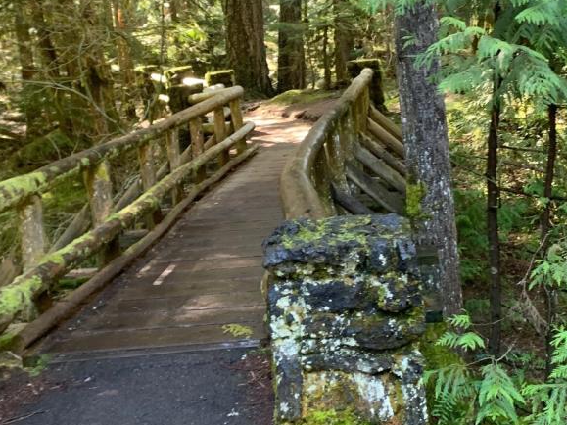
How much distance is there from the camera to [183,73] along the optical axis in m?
13.1

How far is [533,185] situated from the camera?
405 cm

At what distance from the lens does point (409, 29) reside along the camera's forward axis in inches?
241

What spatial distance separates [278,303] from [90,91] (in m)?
10.3

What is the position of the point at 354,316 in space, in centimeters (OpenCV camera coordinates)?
(30, 44, 283)

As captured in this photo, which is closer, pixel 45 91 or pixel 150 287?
pixel 150 287

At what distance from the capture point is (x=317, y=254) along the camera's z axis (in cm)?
286

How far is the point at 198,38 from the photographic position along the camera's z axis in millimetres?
13672

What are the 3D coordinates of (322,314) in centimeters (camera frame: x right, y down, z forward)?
(17, 44, 283)

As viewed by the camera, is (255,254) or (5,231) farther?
(5,231)

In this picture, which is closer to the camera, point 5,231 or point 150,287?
point 150,287

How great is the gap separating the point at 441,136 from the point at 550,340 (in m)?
2.86

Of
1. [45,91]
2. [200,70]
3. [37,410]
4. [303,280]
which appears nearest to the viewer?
[303,280]

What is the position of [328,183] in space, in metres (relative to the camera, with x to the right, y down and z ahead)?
(0.56, -0.36, 8.16)

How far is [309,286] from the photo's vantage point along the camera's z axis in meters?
2.85

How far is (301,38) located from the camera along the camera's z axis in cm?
1990

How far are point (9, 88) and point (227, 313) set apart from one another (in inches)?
465

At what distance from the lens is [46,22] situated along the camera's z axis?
11.9 meters

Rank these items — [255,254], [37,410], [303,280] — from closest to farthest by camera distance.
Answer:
[303,280] < [37,410] < [255,254]

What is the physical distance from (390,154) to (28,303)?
842 centimetres

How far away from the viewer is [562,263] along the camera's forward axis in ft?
11.2

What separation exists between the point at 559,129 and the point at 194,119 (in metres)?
5.19

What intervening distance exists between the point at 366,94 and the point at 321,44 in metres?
13.6
